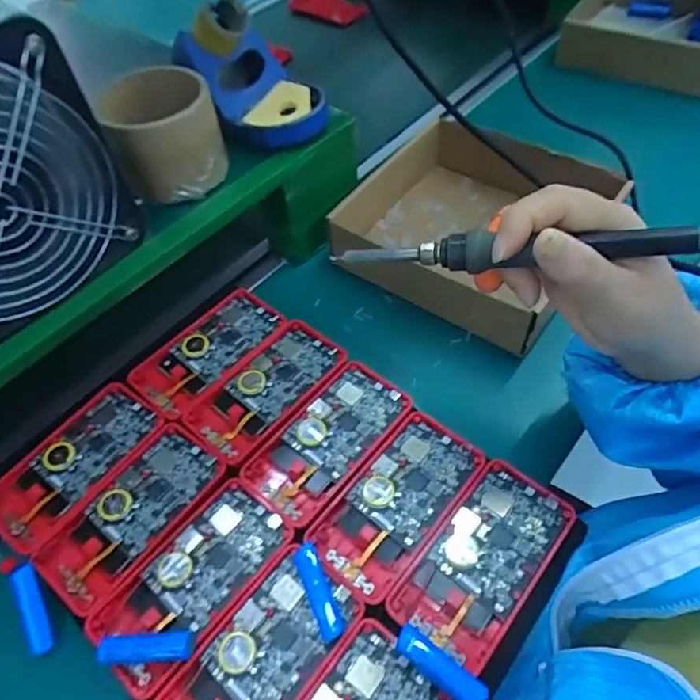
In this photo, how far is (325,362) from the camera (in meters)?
0.421

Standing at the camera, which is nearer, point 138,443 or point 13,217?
point 13,217

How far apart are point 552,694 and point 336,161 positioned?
1.368 ft

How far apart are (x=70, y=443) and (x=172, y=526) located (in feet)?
0.354

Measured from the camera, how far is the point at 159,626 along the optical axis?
0.315 m

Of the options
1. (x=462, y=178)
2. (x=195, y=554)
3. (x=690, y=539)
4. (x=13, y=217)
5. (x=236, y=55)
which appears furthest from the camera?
(x=462, y=178)

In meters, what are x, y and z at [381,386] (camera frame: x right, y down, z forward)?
(0.024, 0.027, 0.403)

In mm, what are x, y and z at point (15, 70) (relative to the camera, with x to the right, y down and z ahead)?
(-170, -142, 273)

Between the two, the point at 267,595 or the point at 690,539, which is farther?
the point at 267,595

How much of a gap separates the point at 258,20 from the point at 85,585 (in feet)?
3.506

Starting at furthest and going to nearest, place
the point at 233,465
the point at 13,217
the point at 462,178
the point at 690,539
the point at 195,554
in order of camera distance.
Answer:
the point at 462,178
the point at 233,465
the point at 195,554
the point at 13,217
the point at 690,539

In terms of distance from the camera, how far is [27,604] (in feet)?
1.069

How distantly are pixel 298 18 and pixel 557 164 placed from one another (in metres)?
0.698

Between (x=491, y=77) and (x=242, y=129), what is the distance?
422 mm

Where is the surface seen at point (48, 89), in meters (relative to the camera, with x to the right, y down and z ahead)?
(-0.161, -0.139, 0.285)

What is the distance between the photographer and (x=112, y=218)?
1.148 feet

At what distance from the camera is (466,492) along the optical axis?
0.352 meters

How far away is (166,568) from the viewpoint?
33.5 centimetres

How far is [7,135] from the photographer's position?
0.282 meters

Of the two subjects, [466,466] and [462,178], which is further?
[462,178]

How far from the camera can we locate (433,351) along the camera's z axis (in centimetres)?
44.6

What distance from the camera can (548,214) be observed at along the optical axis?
0.252 meters

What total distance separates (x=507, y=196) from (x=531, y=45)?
0.321 meters
